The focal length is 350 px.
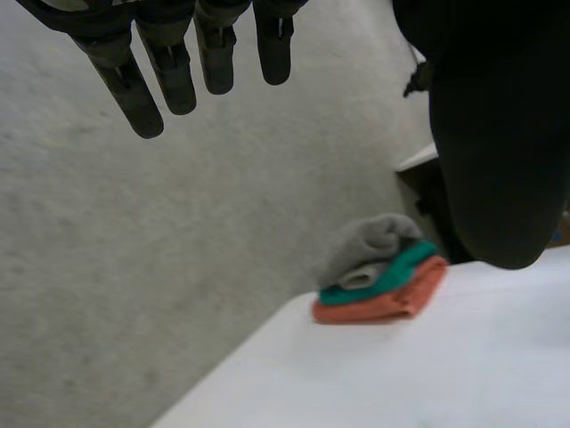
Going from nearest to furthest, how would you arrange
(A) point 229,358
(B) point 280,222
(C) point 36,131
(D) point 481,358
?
1. (D) point 481,358
2. (C) point 36,131
3. (A) point 229,358
4. (B) point 280,222

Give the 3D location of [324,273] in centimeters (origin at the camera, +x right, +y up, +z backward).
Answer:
(7.1, -10.4, -64.6)

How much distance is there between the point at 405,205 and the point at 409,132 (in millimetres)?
541

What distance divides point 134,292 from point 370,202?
3.354 feet

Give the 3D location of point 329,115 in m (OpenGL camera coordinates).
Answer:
(0.173, 0.405, -1.396)

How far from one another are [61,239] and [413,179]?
160.2 cm

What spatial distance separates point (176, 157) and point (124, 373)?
47.3 centimetres

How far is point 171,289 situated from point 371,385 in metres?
0.46

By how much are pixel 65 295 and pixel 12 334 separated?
0.09 m

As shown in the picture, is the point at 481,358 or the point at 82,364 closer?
the point at 481,358

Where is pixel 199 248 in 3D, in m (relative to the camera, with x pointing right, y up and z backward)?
(-0.201, -0.073, -0.812)

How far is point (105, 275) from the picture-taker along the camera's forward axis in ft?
2.14

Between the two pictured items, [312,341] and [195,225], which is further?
[195,225]

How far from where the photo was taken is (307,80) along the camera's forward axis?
1346mm

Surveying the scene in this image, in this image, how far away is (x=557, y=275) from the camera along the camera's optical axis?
0.51 metres

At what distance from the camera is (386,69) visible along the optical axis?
1.99 metres

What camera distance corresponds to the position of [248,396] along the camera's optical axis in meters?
0.57

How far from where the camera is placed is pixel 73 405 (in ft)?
1.85

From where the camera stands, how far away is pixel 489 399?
0.36 m

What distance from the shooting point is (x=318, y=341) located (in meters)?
0.65

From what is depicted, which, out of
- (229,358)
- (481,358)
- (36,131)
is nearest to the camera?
(481,358)

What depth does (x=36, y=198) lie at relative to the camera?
23.75 inches
